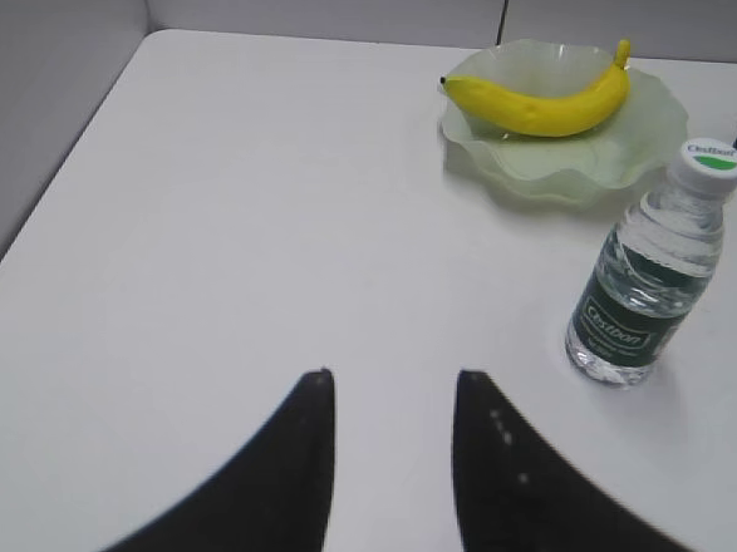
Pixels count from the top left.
how much further does the gripper need to advance to be level with the pale green ruffled plate located at (568, 178)
Roughly 0.372 meters.
Does the end effector need a leftward or rightward shift to align with the pale green ruffled plate located at (568, 178)?
Right.
